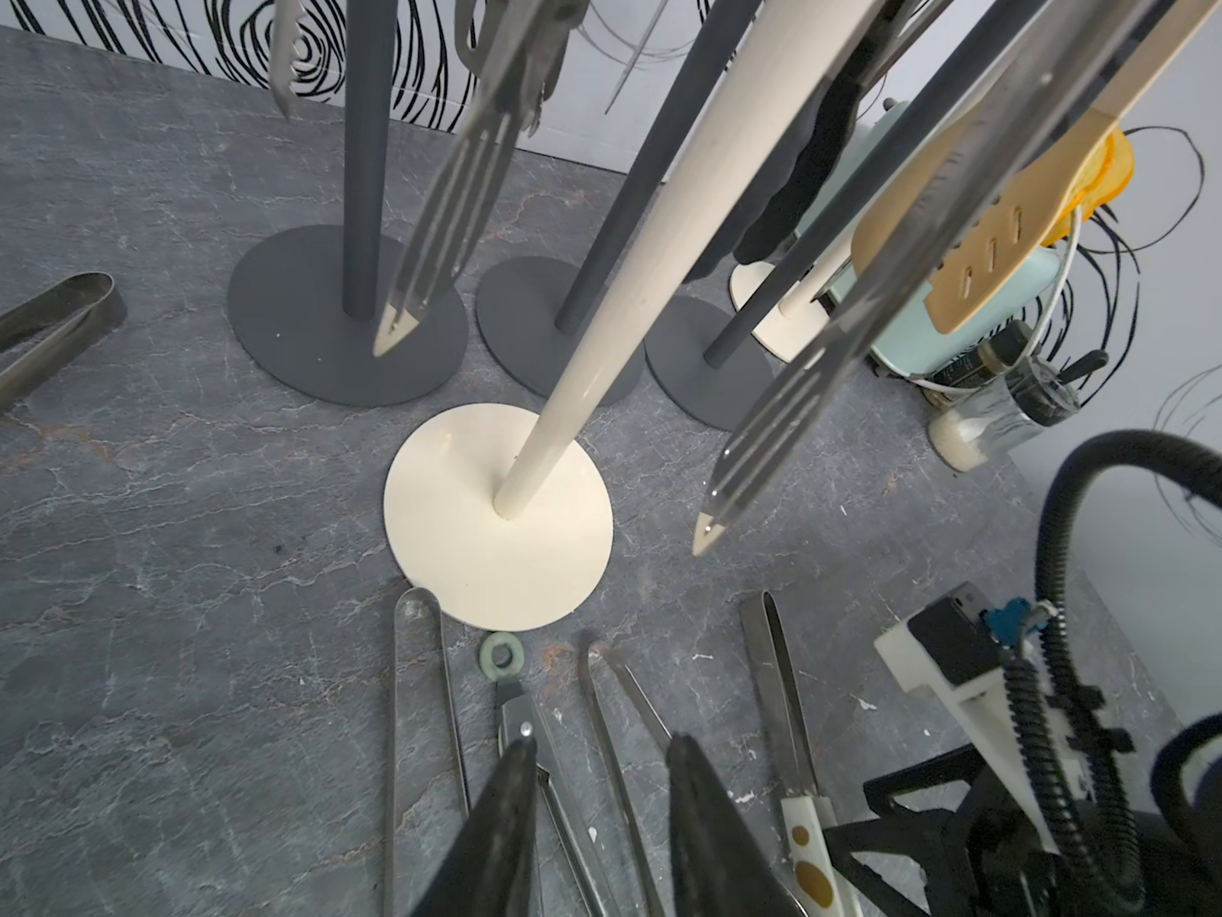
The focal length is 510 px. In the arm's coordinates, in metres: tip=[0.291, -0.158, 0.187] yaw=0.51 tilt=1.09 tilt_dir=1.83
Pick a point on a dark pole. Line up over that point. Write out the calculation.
Dark pole: pixel (641, 173)
Going straight down, the gripper lands at: (431, 786)
Error right in the picture ≈ 0.049 m
Error up in the picture ≈ 0.283 m
Picture right, in the arm's axes = (cos(yaw), sin(yaw)) = (cos(0.51), sin(0.51)) = (0.873, 0.488)
Picture up, in the arm's axes = (-sin(yaw), cos(yaw)) = (-0.488, 0.873)
Move = error right · picture right + error up · picture up = 0.049 · (0.873, 0.488) + 0.283 · (-0.488, 0.873) = (-0.095, 0.271) m
Goal = tip + move = (0.291, -0.158) + (-0.095, 0.271) = (0.196, 0.113) m
Distance to move = √((-0.095)² + 0.271²) = 0.287 m
Lined up before moving (within 0.02 m)? 0.287 ≥ 0.02, so no
